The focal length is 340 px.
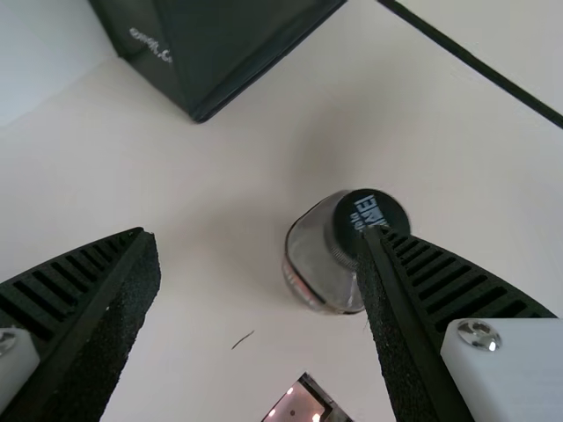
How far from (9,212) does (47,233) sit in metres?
0.044

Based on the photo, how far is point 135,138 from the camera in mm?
348

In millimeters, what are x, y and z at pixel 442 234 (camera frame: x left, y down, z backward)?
(-158, 28, -334)

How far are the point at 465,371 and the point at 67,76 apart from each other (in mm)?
426

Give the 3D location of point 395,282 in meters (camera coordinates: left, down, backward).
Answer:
(-0.031, 0.021, -0.092)

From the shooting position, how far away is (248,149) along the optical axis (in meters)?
0.351

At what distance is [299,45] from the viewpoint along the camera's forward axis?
0.396 meters

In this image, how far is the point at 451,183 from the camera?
352 mm

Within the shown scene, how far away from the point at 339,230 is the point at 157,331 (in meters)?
0.209

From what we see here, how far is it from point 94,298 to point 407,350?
0.243 ft

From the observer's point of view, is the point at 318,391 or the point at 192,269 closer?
the point at 318,391

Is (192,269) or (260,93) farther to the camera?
(260,93)

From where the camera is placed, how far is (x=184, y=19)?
0.261 meters

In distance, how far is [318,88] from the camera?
0.379 m

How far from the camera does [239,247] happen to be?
12.55 inches

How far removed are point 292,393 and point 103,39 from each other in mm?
393

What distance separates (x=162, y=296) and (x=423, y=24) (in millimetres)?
429

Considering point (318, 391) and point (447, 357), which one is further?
point (318, 391)

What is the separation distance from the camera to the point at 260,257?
12.49 inches

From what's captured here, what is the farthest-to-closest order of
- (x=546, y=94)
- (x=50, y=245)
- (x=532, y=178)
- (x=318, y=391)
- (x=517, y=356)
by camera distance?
(x=546, y=94) > (x=532, y=178) > (x=50, y=245) > (x=318, y=391) > (x=517, y=356)

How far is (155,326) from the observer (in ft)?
0.962

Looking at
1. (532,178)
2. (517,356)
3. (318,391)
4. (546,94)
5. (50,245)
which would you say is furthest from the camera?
(546,94)

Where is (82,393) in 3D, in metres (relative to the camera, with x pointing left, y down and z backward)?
(0.041, 0.039, -0.070)
